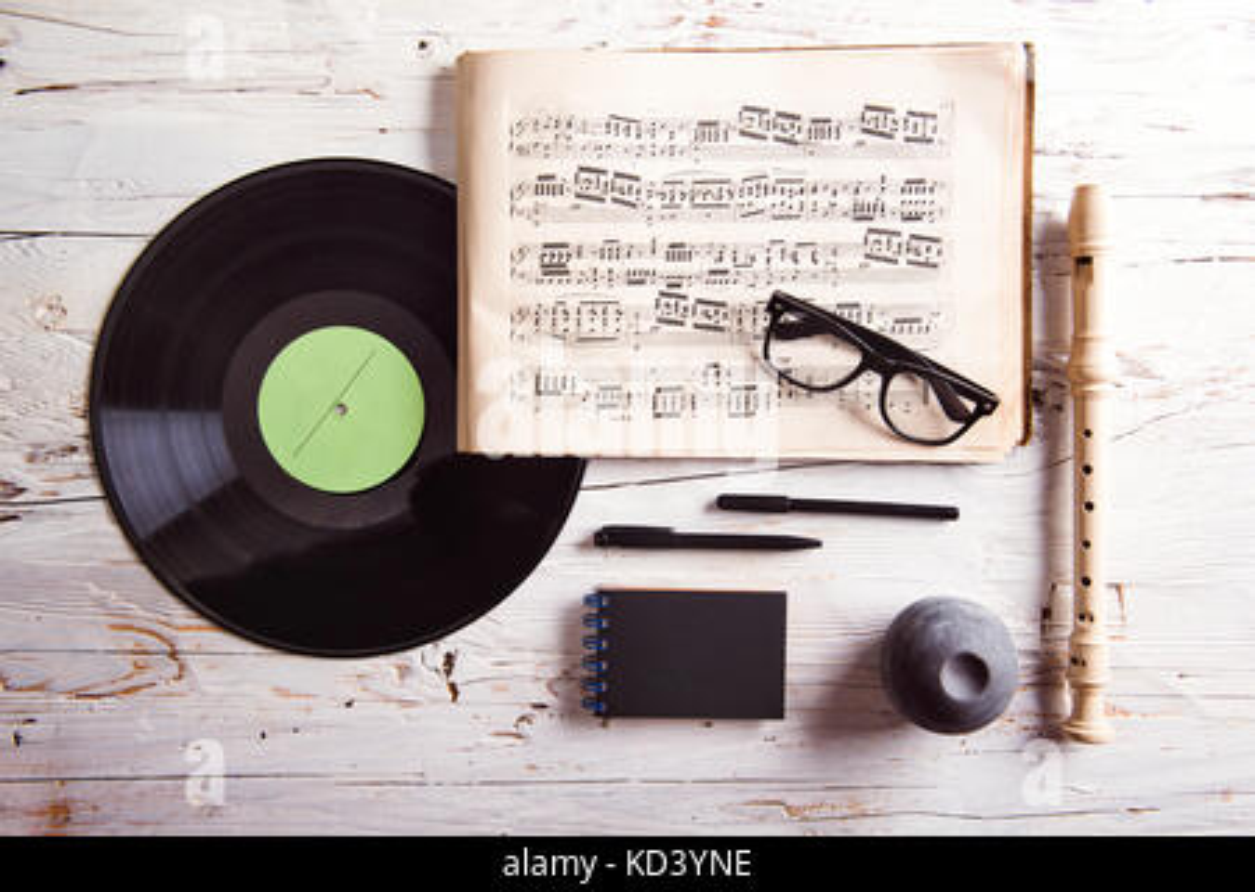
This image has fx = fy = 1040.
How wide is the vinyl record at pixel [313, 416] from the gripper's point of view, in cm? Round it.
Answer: Maybe 30 centimetres.
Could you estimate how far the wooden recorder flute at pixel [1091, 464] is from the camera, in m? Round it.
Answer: 0.61 metres, roughly.
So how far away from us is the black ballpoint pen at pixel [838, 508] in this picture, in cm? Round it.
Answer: 64 centimetres or so.
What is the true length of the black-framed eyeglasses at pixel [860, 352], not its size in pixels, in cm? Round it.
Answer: It comes to about 14 centimetres.
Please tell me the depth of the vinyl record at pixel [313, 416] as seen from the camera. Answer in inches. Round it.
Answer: About 25 inches.
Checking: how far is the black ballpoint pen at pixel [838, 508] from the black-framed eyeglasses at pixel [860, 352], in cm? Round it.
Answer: 10 centimetres or so.
